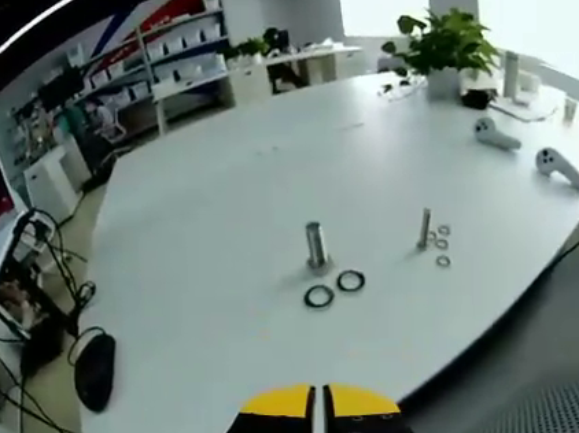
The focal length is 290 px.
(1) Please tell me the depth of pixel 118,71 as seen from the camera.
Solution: 421.1 cm
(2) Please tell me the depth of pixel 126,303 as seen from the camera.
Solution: 39.9 cm
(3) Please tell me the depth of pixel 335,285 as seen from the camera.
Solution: 34.7 cm
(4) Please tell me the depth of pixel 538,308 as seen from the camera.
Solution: 24.9 cm
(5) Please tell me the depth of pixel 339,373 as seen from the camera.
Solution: 25.6 cm
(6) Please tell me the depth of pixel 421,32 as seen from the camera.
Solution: 82.0 cm
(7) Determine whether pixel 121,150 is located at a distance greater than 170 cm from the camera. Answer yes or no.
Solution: Yes
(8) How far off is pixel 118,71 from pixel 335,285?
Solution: 577.3 cm
